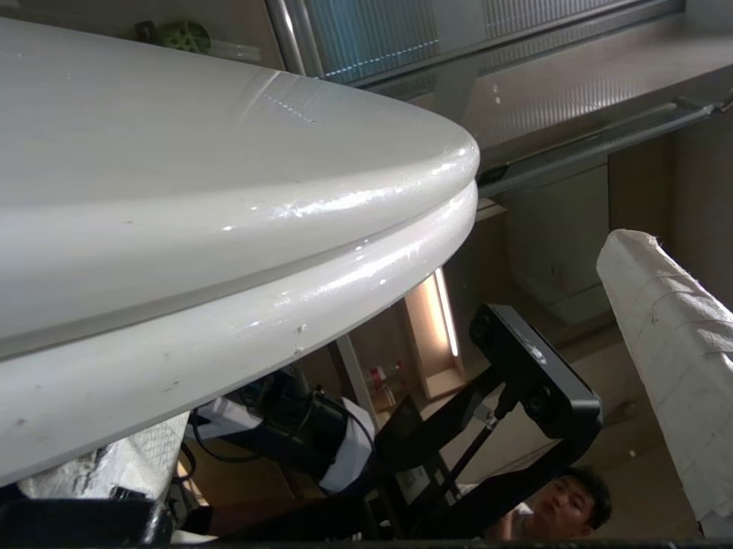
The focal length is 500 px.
Operator: How much distance separates the camera from the spot at pixel (295, 418) in inches?
Robot: 25.7 inches
Operator: Give me the range from the camera to the spot at pixel (259, 432). Use inches.
Robot: 25.1 inches
Operator: Which has more distance from the camera: the spot at pixel (344, 23) or the spot at pixel (298, 435)?
Robot: The spot at pixel (344, 23)
Operator: Find the depth of the spot at pixel (349, 33). Use inches.
Robot: 61.1 inches
Operator: If you measured straight from the spot at pixel (259, 432) to the spot at pixel (349, 33) with a ruler, what would you get in inches?
Robot: 52.1 inches
Operator: need distance the spot at pixel (295, 418) to the spot at pixel (344, 23)
Use inches.
Robot: 51.6 inches
